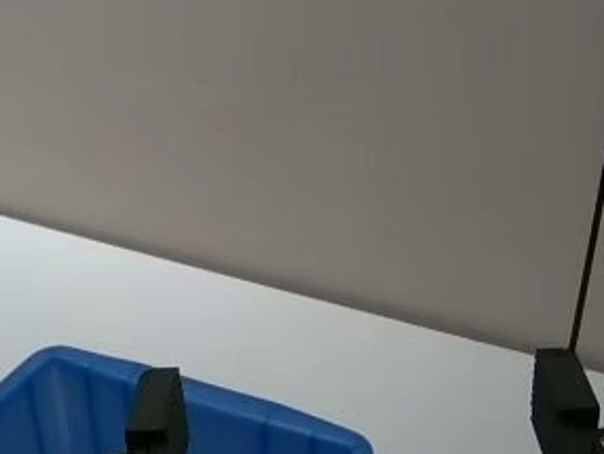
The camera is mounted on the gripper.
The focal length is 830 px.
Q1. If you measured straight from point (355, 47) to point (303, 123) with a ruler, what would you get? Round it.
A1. 0.07 metres

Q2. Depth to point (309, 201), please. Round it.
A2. 0.56 metres

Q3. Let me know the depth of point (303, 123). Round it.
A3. 0.53 metres

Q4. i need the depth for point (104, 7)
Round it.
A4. 0.56 metres

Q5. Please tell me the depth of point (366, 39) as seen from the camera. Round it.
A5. 0.49 metres

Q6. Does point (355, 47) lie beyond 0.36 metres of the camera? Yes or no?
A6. Yes

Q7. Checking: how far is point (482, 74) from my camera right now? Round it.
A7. 0.47 metres

